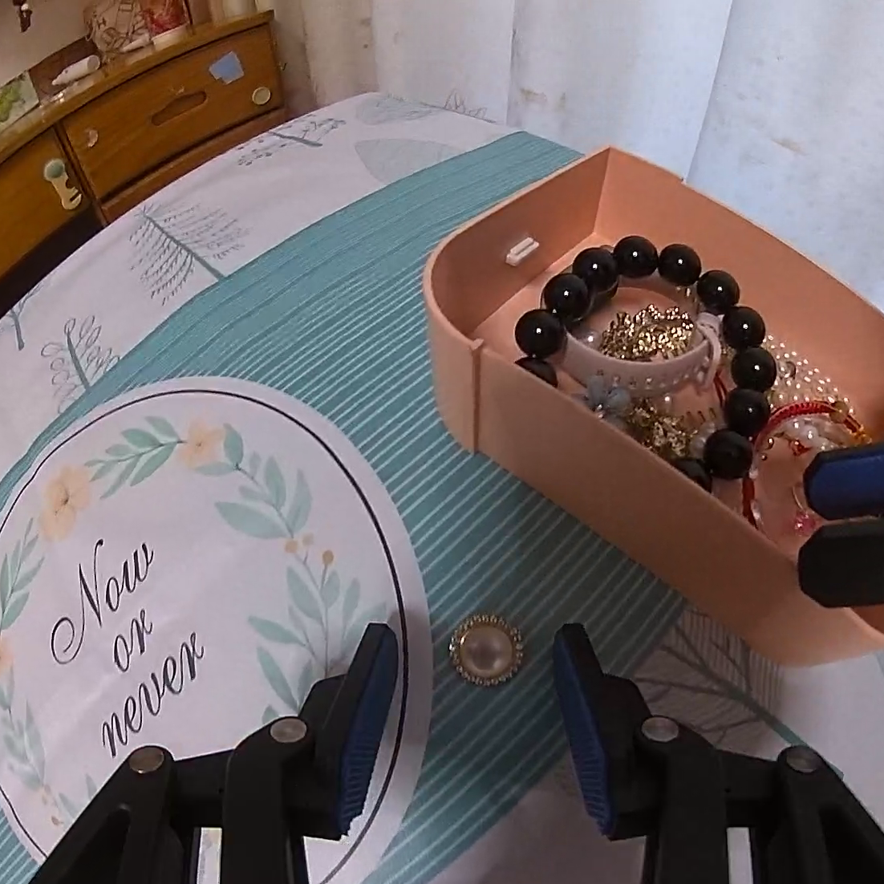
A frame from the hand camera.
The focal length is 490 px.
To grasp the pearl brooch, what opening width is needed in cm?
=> 2.0 cm
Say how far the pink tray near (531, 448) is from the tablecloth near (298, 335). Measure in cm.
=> 10.7 cm
